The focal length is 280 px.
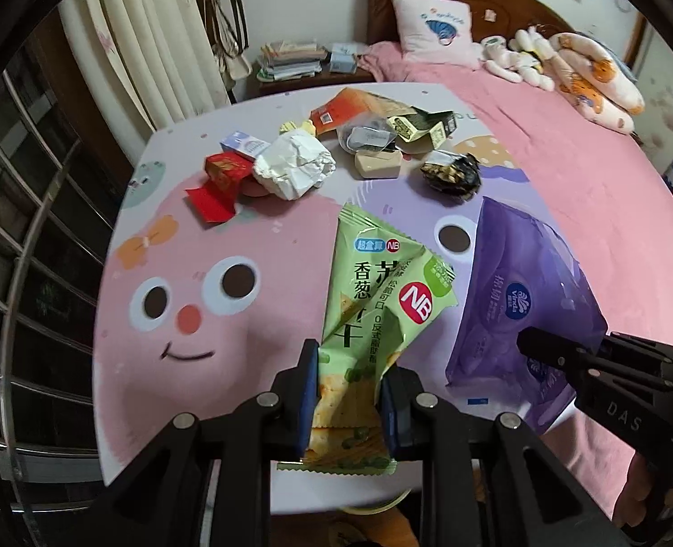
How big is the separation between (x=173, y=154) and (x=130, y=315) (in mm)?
301

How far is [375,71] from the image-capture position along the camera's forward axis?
865mm

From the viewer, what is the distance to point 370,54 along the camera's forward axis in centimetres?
88.4

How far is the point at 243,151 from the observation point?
13.02 inches

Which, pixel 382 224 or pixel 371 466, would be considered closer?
pixel 371 466

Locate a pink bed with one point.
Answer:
(591, 163)

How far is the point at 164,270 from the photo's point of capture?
0.29 metres

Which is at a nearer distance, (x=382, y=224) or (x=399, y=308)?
(x=399, y=308)

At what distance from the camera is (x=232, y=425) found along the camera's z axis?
66 mm

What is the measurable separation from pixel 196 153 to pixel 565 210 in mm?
796

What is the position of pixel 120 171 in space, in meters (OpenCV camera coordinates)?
(-0.603, -0.285, 0.558)

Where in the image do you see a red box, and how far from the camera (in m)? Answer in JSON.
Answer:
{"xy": [226, 170], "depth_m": 0.303}

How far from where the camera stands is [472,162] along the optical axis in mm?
291

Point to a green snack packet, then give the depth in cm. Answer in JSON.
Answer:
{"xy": [375, 298], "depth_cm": 10.6}

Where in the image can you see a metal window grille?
[24,226]

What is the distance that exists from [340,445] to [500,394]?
0.660 ft

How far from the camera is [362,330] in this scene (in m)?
0.10

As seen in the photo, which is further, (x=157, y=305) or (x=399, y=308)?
(x=157, y=305)

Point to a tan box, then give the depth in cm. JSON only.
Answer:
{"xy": [379, 164], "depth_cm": 32.4}

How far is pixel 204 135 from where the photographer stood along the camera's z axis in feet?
1.38

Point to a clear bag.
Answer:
[366,136]

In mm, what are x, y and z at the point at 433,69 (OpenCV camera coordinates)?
(363, -778, 796)

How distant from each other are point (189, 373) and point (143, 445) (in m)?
0.11
